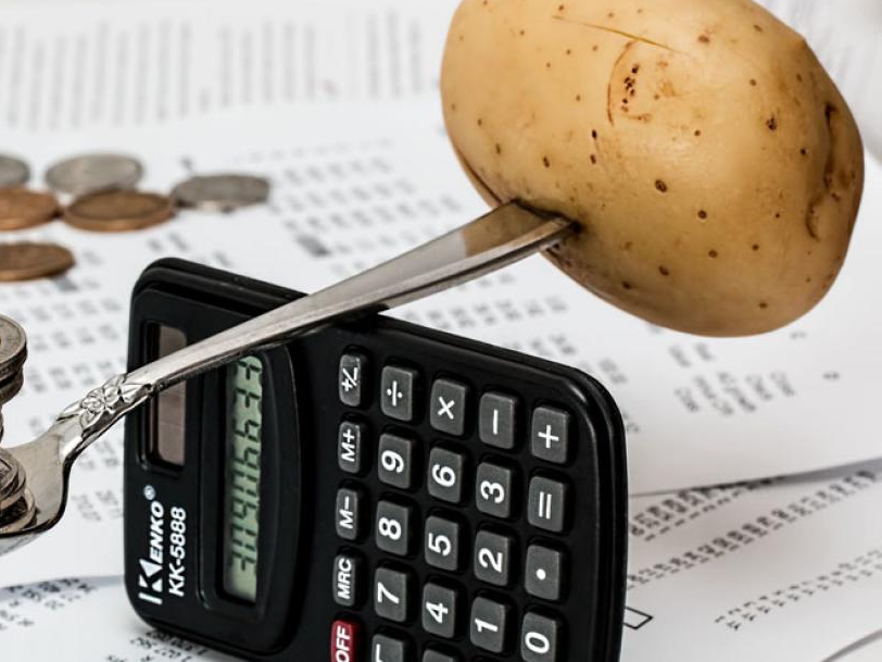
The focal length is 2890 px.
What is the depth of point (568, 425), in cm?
40.7
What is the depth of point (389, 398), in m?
0.423
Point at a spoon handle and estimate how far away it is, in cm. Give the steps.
Position in the image: (320, 311)
Opposite edges: (50, 428), (558, 217)
Size in the image = √((558 - 50)² + (428 - 217)²) = 550 px
Actual size ≈ 8.2 cm
Distance from the camera = focal length × actual size / size in the image = 2890 × 8.2 / 550 = 43.1 cm
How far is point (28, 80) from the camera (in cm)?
71.7
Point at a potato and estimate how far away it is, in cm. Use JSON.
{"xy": [656, 135], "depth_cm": 43.0}
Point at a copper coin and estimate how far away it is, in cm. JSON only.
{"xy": [15, 261], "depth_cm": 61.4}
